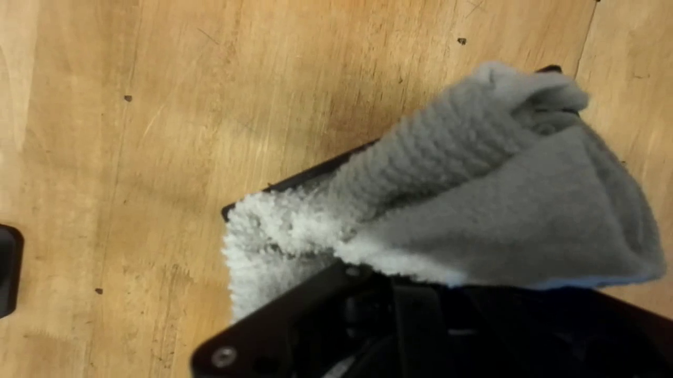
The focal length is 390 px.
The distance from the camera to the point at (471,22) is two hundred sixty-one millimetres.
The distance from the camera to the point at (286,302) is one hundred millimetres.
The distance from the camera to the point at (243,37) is two hundred seventy-nine millimetres.
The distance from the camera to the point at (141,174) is two hundred ninety-nine millimetres.
